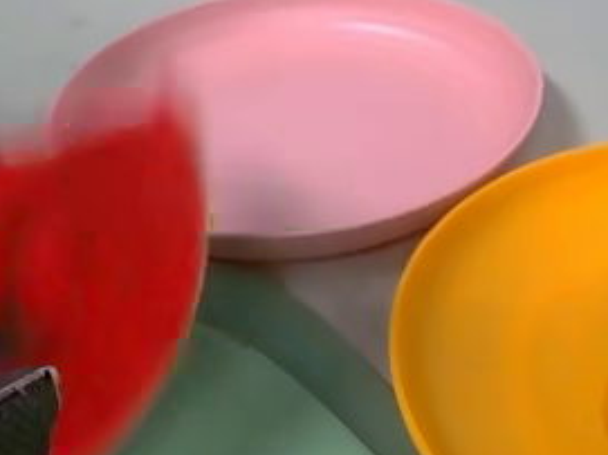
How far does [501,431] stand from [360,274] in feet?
0.26

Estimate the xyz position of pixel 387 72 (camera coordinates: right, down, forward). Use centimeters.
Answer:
(3.6, -6.6, 39.8)

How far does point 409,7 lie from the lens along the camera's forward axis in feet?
1.38

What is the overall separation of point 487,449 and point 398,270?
8.2 centimetres

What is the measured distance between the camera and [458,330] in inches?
10.02

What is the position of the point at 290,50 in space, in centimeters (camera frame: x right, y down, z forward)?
(-0.7, -8.2, 42.7)

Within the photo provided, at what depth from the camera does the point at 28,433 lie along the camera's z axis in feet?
0.29

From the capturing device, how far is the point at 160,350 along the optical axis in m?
0.20

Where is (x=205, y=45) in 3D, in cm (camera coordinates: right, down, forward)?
(-4.7, -8.4, 42.7)

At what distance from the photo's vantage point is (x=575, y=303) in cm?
26.7

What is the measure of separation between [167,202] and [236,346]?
0.08m

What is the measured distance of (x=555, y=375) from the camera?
244 millimetres

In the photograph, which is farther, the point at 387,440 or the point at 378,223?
the point at 378,223

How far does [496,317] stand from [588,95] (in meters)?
0.15

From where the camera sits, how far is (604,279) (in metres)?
0.28

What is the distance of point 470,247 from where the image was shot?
0.914 feet

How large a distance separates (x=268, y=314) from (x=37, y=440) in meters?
0.19

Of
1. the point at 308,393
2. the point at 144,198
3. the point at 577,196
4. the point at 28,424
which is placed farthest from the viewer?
the point at 577,196

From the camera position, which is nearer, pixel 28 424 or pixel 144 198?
pixel 28 424

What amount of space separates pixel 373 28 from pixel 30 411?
359 mm

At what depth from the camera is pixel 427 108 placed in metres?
0.37

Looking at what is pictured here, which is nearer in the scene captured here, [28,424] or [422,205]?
[28,424]

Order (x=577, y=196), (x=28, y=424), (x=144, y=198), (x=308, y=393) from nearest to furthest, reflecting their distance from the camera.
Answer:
(x=28, y=424)
(x=144, y=198)
(x=308, y=393)
(x=577, y=196)
